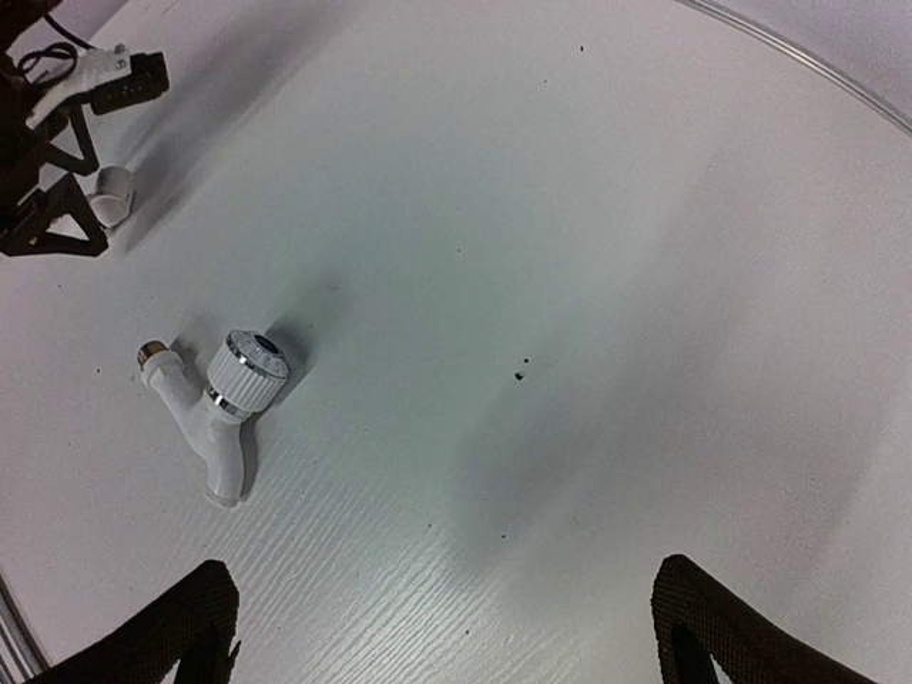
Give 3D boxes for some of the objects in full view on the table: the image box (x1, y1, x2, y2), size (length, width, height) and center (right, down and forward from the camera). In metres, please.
1. white plastic faucet: [138, 331, 289, 507], [0.105, 0.081, 0.037], [-0.126, 0.024, 0.240] m

